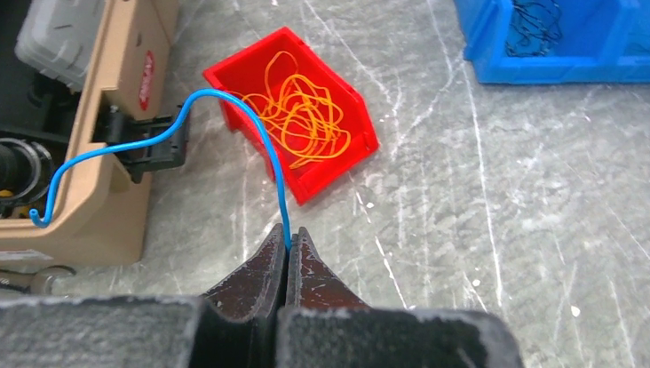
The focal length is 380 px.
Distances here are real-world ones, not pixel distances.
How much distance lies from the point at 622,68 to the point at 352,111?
0.361 meters

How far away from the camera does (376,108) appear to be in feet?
1.687

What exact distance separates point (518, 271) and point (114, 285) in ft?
1.440

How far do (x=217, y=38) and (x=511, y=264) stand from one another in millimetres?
486

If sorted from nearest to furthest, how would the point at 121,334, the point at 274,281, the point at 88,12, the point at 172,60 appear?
1. the point at 121,334
2. the point at 274,281
3. the point at 88,12
4. the point at 172,60

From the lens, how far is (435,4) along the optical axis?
1.991 feet

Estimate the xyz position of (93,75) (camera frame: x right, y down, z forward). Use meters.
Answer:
(-0.184, -0.086, 0.295)

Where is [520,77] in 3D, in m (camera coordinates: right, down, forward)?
(0.255, -0.138, 0.509)

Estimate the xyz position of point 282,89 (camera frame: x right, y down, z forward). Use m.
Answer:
(-0.052, -0.115, 0.468)

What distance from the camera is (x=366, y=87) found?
0.528 meters

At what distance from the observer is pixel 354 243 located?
43.2 centimetres

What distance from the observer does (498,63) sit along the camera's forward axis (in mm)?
484

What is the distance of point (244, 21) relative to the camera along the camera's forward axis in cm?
56.9

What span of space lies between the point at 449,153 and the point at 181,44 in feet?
1.314

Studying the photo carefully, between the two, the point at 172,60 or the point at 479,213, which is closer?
the point at 479,213

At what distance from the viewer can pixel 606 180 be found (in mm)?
487

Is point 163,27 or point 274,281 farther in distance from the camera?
point 163,27

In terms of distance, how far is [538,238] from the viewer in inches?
17.65

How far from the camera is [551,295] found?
421 millimetres

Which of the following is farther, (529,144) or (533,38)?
(533,38)

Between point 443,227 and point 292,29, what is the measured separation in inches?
13.95

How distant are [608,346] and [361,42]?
473 mm

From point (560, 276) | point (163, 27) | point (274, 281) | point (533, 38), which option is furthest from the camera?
point (533, 38)
